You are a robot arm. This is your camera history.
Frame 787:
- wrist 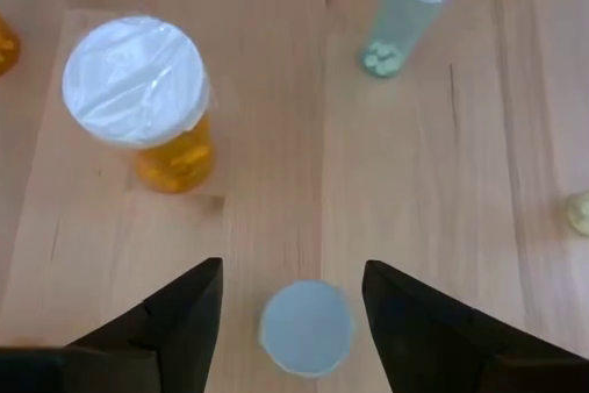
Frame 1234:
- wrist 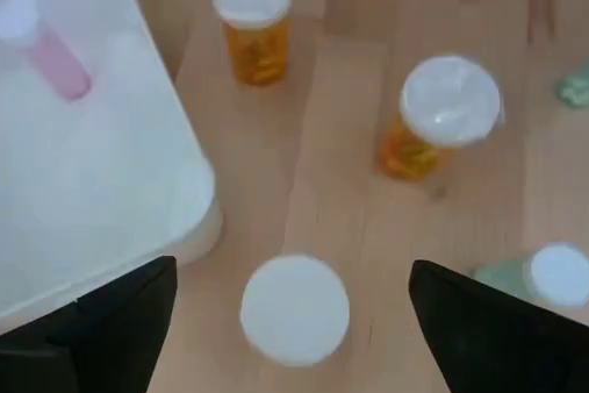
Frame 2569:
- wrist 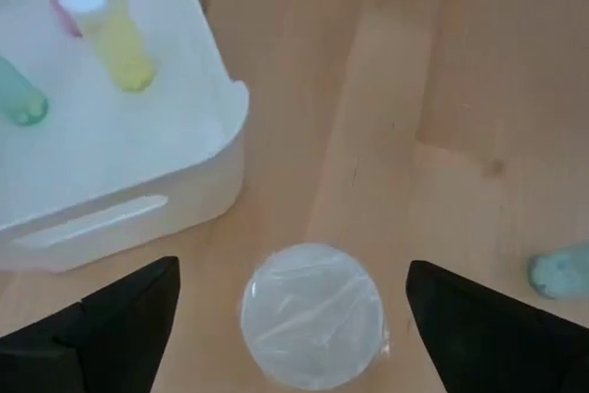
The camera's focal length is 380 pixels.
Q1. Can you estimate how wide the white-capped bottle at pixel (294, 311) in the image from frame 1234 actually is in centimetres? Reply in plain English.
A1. About 4 cm.

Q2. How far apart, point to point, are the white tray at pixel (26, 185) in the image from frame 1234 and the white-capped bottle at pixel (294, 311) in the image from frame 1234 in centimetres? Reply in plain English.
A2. The distance is about 20 cm.

